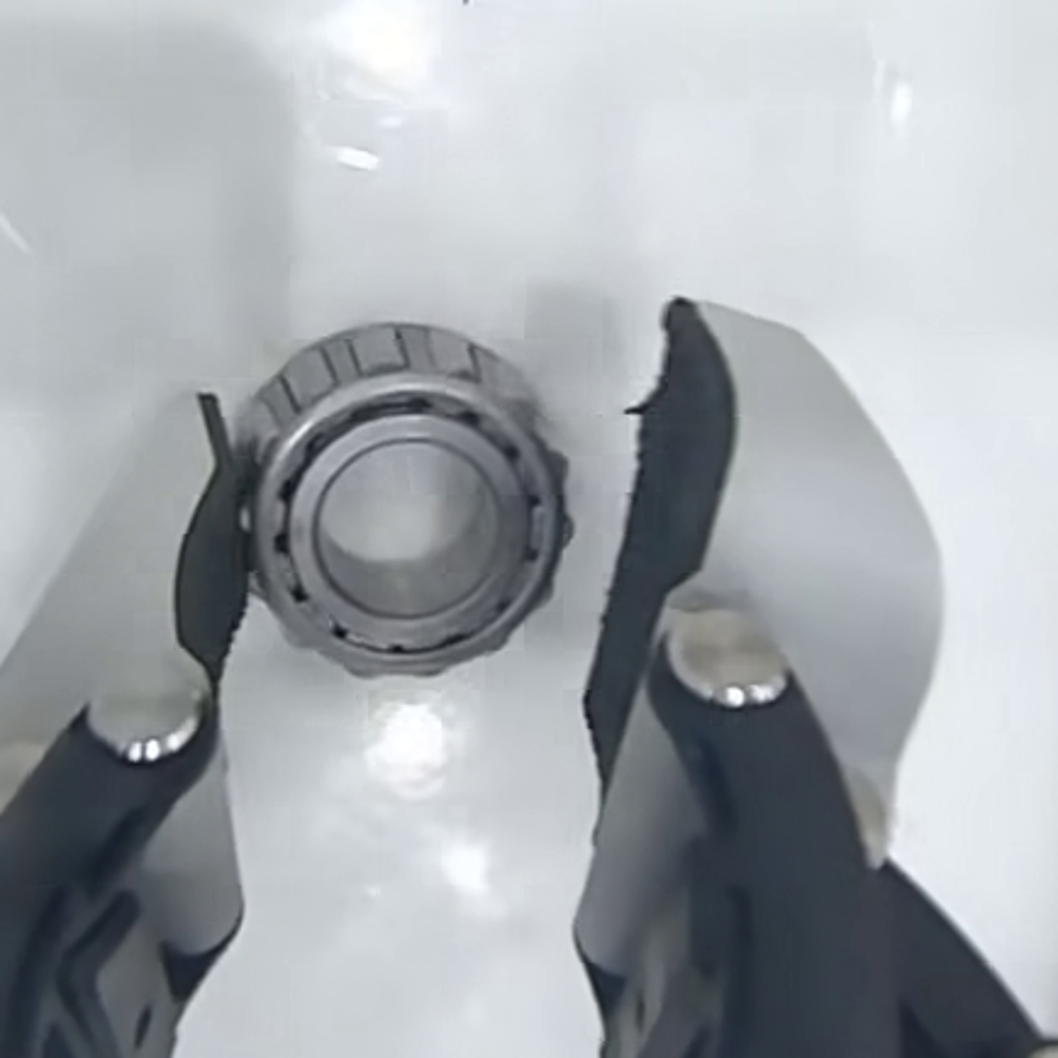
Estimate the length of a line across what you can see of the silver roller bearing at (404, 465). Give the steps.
Actual size ≈ 3.8 cm
Endpoints: (394, 322), (419, 675)
Size in the image = √((419 - 394)² + (675 - 322)²) = 354 px
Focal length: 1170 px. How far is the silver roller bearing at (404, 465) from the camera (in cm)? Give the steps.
Depth = focal length · actual size / size in the image = 1170 · 3.8 / 354 = 12.6 cm
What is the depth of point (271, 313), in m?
0.131
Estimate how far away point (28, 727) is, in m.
0.087
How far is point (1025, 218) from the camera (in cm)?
13.5
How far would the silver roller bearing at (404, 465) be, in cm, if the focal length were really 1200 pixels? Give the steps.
Depth = focal length · actual size / size in the image = 1200 · 3.8 / 354 = 12.9 cm
